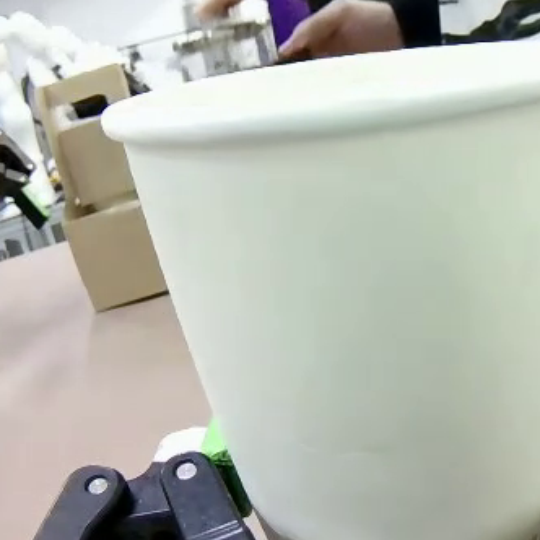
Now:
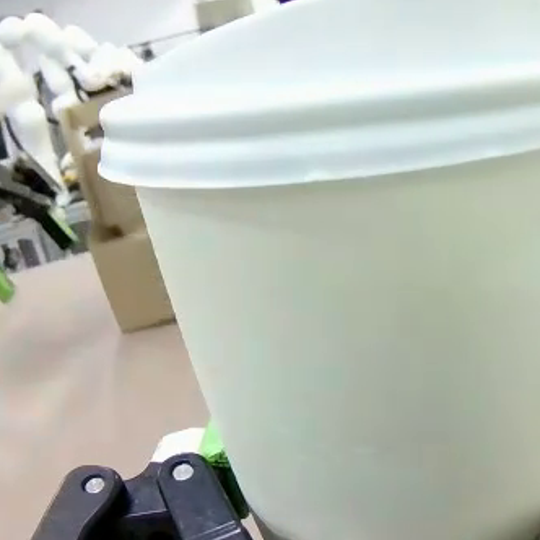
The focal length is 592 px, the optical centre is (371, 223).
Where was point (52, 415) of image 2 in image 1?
[22, 394]
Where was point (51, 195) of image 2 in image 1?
[25, 173]
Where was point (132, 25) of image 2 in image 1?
[119, 27]
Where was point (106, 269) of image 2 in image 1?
[79, 244]
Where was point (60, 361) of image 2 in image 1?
[34, 343]
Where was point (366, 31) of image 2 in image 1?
out of view
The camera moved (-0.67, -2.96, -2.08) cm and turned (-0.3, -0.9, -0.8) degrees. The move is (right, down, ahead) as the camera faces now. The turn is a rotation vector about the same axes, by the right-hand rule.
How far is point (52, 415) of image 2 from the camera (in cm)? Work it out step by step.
In image 1: (22, 394)
Lens distortion: too large to triangulate
Estimated depth: about 41.4 cm
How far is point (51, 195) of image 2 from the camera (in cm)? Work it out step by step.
In image 1: (25, 173)
Lens distortion: too large to triangulate
Estimated depth: about 51.3 cm
